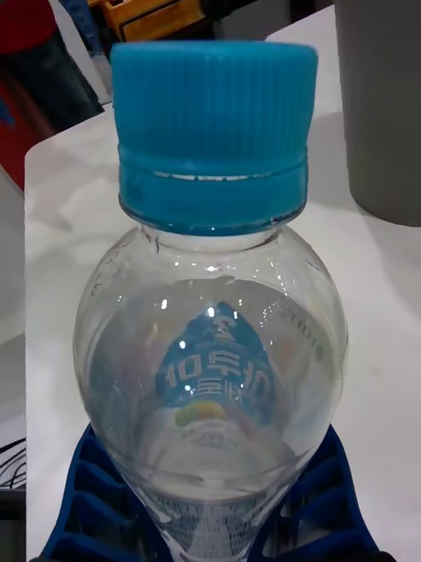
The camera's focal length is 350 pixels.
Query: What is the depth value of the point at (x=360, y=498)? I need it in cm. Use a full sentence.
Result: In camera coordinates, the point at (x=360, y=498) has a depth of 23.1 cm.
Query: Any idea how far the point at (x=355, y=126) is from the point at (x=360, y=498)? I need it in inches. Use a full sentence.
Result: A straight line from the point at (x=355, y=126) to the point at (x=360, y=498) would be 12.1 in long.
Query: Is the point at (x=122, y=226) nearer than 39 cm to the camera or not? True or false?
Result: False
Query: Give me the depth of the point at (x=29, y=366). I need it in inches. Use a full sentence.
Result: Measured from the camera, the point at (x=29, y=366) is 14.8 in away.
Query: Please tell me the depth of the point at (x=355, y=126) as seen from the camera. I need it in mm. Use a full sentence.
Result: The distance between the lens and the point at (x=355, y=126) is 319 mm.
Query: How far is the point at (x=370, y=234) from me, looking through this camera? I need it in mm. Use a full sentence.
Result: From the lens, the point at (x=370, y=234) is about 364 mm away.
